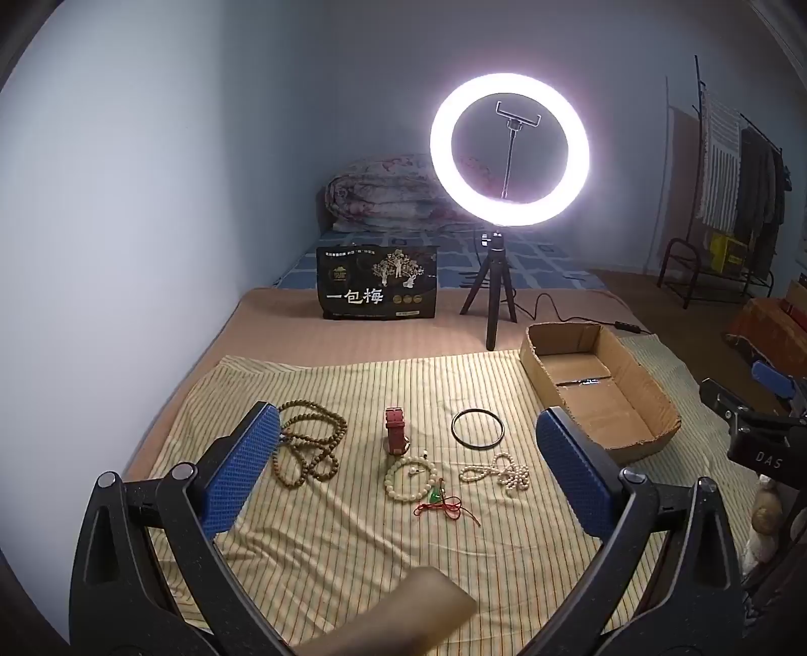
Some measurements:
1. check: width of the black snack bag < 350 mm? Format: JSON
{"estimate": true}
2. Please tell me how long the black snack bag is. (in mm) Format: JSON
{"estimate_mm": 236}
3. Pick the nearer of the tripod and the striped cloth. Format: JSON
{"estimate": "striped cloth"}
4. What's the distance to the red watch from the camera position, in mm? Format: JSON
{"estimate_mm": 325}
